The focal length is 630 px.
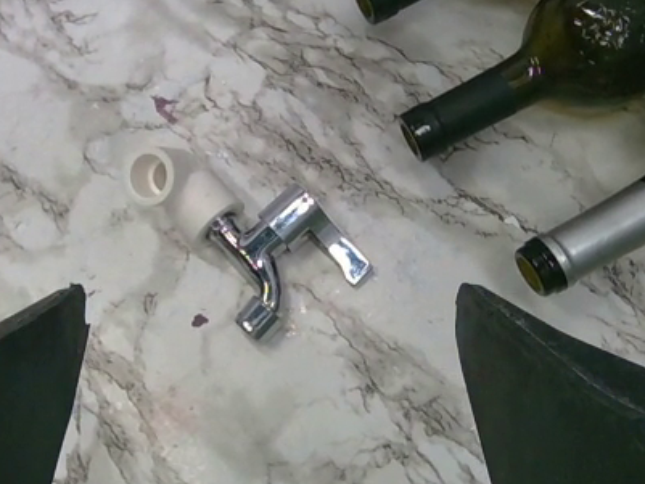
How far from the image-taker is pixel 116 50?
434 millimetres

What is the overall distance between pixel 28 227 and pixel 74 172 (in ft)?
0.152

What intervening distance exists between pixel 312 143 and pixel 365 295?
10.2 centimetres

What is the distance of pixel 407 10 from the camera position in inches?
16.31

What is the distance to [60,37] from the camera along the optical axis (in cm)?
44.4

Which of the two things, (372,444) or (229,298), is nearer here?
(372,444)

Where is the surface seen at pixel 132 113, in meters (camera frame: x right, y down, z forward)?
(-0.128, -0.087, 0.416)

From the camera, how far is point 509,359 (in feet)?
0.369

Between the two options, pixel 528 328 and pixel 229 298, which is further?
pixel 229 298

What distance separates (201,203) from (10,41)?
233mm

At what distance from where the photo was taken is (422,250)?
0.364 meters

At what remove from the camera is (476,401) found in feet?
0.441

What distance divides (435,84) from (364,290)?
139 mm

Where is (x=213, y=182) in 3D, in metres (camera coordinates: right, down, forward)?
(-0.062, -0.034, 0.354)

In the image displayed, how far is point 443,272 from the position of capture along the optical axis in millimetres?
358

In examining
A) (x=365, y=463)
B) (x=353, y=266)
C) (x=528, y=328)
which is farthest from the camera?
(x=353, y=266)

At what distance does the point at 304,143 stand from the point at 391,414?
0.169m

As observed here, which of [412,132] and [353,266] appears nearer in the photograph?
[412,132]

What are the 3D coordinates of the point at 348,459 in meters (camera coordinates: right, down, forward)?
(0.013, 0.113, 0.333)

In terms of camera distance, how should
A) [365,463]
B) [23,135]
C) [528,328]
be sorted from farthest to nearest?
[23,135] → [365,463] → [528,328]

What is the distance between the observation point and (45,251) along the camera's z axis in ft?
1.286

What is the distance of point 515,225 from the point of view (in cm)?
36.1

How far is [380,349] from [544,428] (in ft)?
0.830
